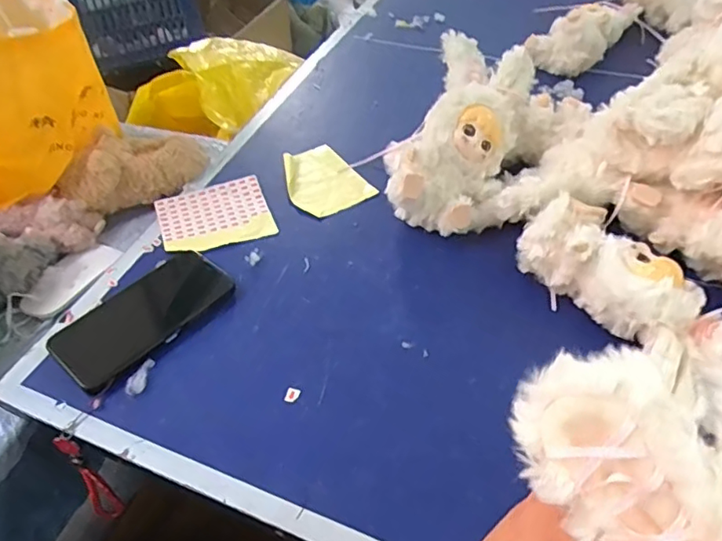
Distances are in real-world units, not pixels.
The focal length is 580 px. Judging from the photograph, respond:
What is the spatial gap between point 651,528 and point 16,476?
0.487 metres

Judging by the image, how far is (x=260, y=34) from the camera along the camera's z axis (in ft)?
5.327

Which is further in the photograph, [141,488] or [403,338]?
[141,488]

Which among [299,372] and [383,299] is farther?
[383,299]

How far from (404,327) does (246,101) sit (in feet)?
1.824

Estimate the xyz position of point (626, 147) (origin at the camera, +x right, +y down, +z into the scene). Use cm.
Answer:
(24.8, -11.6, 56.4)

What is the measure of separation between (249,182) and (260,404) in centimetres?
29.6

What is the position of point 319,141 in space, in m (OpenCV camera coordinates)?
(-0.055, -0.167, 0.741)

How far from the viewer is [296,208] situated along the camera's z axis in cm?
64.3

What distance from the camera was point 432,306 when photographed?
21.36 inches

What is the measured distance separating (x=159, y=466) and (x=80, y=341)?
0.473 ft

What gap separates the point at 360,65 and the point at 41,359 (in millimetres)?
617

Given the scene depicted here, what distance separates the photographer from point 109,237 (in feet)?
2.115

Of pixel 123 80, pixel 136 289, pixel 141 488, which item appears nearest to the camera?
pixel 136 289

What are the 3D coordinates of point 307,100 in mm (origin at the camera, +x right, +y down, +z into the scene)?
(-77, -241, 811)

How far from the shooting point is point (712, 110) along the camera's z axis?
0.530 meters

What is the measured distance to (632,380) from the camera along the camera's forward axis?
0.211 metres

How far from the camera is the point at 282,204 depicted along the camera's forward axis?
2.129 feet

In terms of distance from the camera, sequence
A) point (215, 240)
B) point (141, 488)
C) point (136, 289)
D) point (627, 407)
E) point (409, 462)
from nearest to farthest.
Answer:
point (627, 407) < point (409, 462) < point (136, 289) < point (215, 240) < point (141, 488)

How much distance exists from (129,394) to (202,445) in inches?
3.18

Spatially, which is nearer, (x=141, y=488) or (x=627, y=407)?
(x=627, y=407)

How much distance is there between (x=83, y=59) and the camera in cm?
61.0

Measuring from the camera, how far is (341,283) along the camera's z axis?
56.6 centimetres
